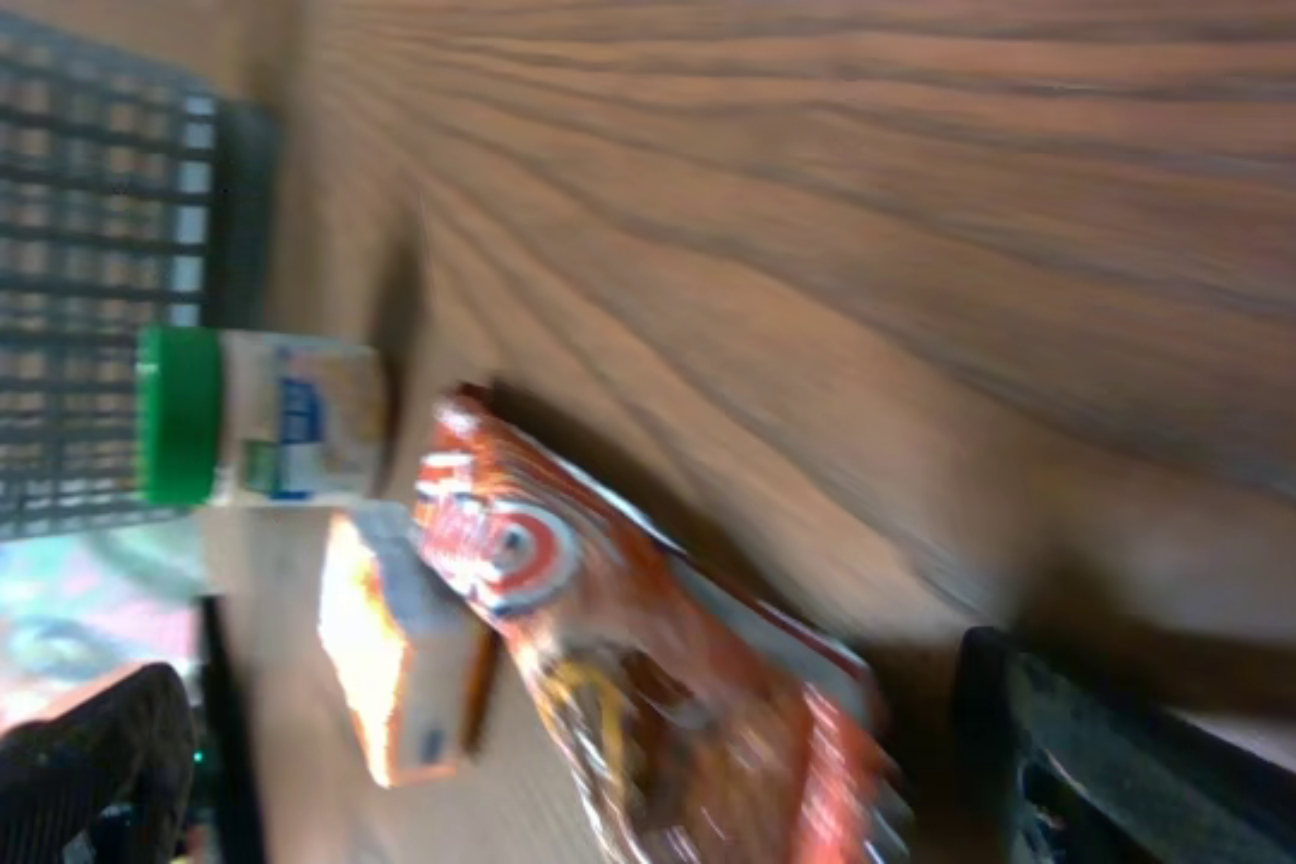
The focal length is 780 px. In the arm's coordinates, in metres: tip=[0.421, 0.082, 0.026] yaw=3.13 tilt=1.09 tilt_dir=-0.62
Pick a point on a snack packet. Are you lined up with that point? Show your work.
Snack packet: at (706, 704)
Spot straight below the gripper: (760, 683)
Error right in the image ~ -0.008 m
Error up in the image ~ -0.005 m
Image right, in the arm's axes = (cos(yaw), sin(yaw)) = (cos(3.13), sin(3.13)) = (-1.000, 0.012)
Image up, in the arm's axes = (-sin(yaw), cos(yaw)) = (-0.012, -1.000)
Move = error right * image right + error up * image up = -0.008 * (-1.000, 0.012) + (-0.005) * (-0.012, -1.000) = (0.008, 0.005) m
New position = tip + move = (0.421, 0.082) + (0.008, 0.005) = (0.429, 0.087) m
Distance to move = sqrt(0.008**2 + 0.005**2) = 0.009 m
Lined up (within 0.02 m)? 0.009 < 0.02, so yes
